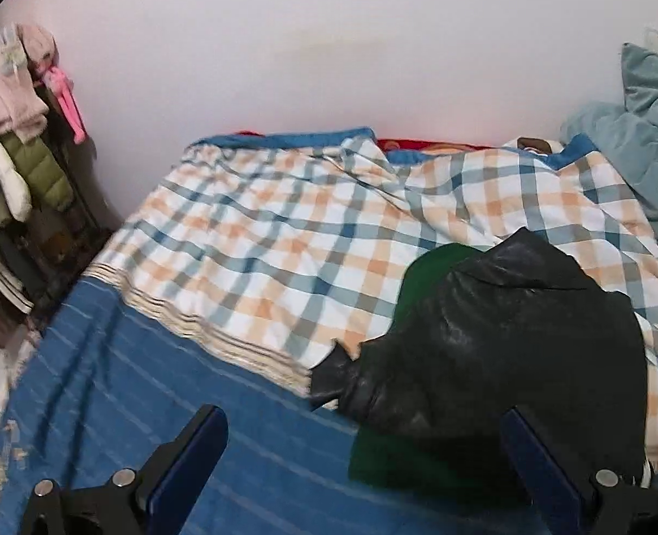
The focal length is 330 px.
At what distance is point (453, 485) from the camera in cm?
22.0

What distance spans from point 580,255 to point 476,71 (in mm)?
511

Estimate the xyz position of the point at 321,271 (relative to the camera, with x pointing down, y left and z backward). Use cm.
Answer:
(0.6, 1.1, -48.1)

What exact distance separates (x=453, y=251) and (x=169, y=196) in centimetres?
65.7

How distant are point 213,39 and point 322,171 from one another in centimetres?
57.9

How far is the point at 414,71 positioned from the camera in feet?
2.259

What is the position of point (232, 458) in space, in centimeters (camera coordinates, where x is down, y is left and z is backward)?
(20.0, 10.9, -30.8)

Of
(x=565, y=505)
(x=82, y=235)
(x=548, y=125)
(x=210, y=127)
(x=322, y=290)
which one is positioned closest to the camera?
(x=565, y=505)

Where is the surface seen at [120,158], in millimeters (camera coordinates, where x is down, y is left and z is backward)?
(-519, 948, -1247)

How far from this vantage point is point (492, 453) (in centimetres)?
21.2

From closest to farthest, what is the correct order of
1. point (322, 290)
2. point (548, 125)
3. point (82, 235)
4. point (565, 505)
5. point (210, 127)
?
point (565, 505)
point (322, 290)
point (548, 125)
point (210, 127)
point (82, 235)

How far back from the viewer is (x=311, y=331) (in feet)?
1.347

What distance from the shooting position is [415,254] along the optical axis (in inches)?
18.46

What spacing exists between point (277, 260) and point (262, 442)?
0.277 m

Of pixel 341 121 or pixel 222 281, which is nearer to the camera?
pixel 222 281

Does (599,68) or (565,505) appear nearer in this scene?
(565,505)

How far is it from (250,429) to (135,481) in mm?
295

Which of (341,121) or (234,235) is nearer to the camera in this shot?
(234,235)

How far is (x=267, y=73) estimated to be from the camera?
81.2cm

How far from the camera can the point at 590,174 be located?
42.5 centimetres

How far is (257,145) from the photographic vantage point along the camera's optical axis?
86.1 centimetres

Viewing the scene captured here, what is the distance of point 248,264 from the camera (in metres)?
0.521

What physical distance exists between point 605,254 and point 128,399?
692 millimetres
